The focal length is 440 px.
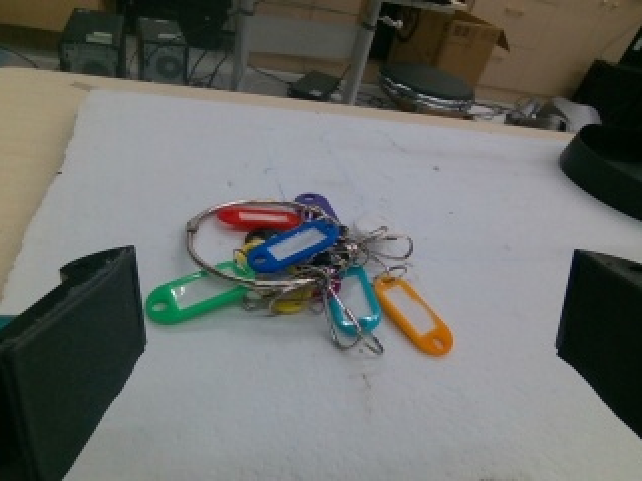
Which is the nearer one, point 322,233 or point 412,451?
point 412,451

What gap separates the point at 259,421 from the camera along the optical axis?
0.514 ft

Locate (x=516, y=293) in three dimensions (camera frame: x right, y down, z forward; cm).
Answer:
(11.3, 3.1, 25.6)

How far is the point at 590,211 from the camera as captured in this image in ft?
1.224

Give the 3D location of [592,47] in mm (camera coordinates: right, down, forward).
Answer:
(1709, -1219, 2774)

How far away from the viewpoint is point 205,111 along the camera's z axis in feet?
1.172

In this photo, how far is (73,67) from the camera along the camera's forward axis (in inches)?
50.19

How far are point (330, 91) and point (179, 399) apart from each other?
7.704 ft

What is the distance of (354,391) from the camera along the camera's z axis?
0.579 ft

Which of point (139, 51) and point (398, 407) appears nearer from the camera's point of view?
point (398, 407)

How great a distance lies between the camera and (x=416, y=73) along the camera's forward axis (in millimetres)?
1416

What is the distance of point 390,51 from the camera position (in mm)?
2605

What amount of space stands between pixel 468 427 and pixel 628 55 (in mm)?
3486

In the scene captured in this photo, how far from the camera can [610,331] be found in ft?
0.274

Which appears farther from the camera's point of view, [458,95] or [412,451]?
[458,95]

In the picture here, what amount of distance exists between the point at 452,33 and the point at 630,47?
5.011ft

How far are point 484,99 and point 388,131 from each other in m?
2.751
